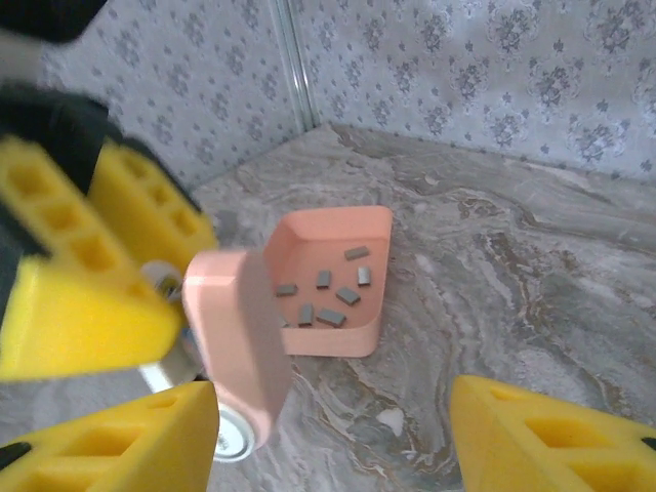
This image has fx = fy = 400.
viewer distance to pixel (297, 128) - 34.2 in
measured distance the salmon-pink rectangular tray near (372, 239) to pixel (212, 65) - 18.4 in
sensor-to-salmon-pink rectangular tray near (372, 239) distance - 18.4 in
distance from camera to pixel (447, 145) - 25.3 in
